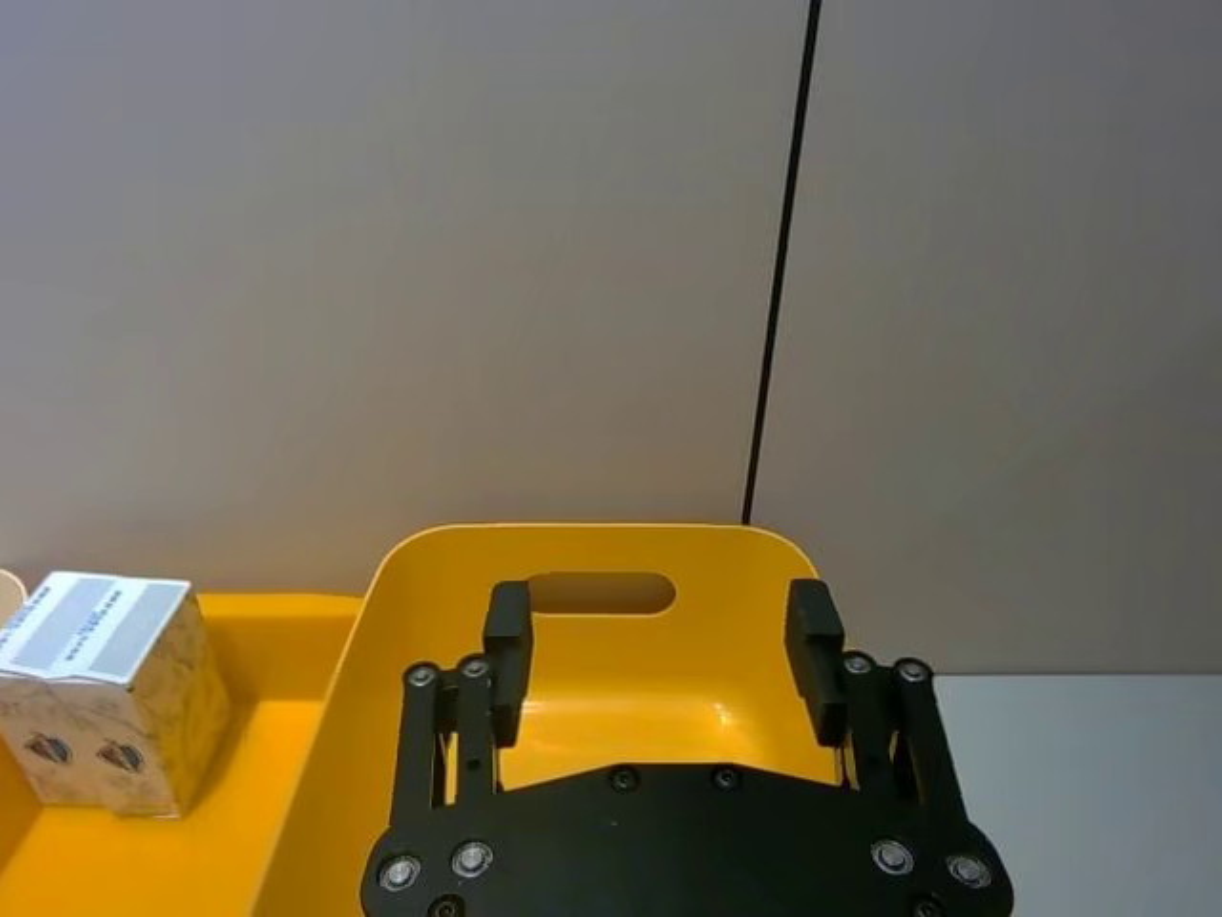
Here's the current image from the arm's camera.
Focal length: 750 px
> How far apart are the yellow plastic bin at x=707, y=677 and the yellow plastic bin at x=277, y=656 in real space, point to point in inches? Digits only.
9.1
